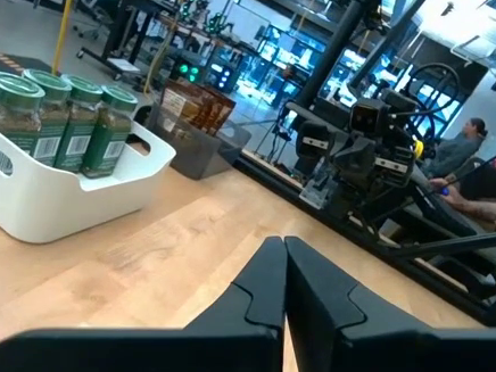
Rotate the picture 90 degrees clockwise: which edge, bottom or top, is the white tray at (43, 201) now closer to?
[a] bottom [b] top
b
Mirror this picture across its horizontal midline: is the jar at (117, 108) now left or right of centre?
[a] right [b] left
b
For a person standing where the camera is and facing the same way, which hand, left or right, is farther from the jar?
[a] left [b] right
b
